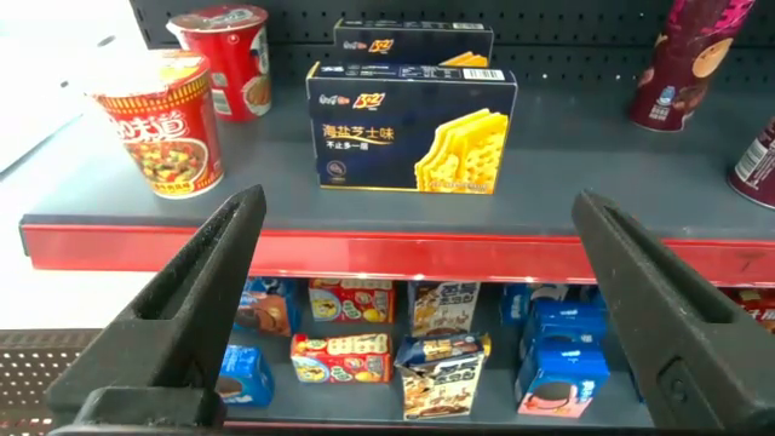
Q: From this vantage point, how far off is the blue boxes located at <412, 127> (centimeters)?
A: Approximately 30.7 cm.
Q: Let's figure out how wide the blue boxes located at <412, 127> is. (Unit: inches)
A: About 4.0 in.
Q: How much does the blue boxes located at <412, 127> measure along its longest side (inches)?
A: I'd say 6.0 in.
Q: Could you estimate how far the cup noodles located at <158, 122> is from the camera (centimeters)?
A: Estimated at 28.9 cm.
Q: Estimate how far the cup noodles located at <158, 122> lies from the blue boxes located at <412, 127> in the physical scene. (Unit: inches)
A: Estimated: 7.4 in.
